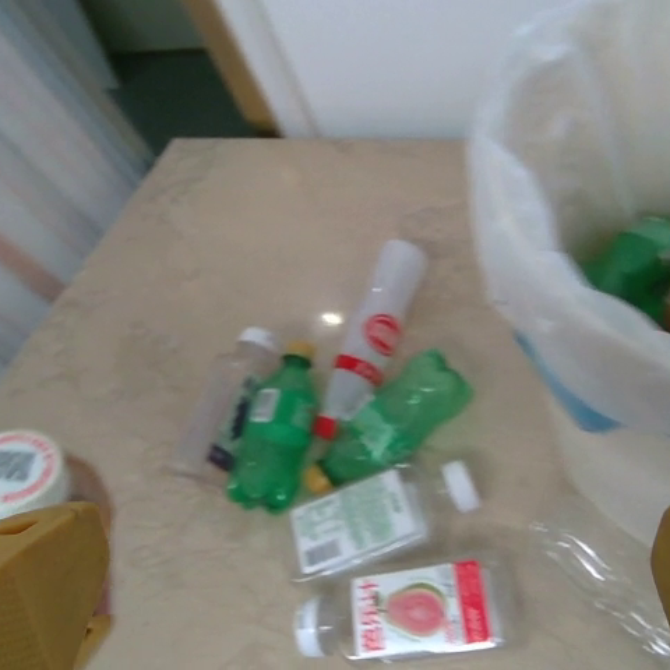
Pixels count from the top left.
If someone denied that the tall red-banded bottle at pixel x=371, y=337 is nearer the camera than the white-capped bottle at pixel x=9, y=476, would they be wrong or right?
right

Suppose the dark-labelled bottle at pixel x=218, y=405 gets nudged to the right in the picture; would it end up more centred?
yes

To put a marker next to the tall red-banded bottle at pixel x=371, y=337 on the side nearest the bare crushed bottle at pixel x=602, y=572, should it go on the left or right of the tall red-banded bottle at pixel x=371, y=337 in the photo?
right

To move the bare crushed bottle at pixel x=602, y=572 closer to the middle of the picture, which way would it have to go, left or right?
left

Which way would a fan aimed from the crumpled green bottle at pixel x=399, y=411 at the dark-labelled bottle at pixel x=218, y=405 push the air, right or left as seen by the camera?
left

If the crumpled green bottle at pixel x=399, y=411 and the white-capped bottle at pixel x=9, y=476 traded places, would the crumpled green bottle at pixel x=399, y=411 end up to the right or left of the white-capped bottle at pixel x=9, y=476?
left

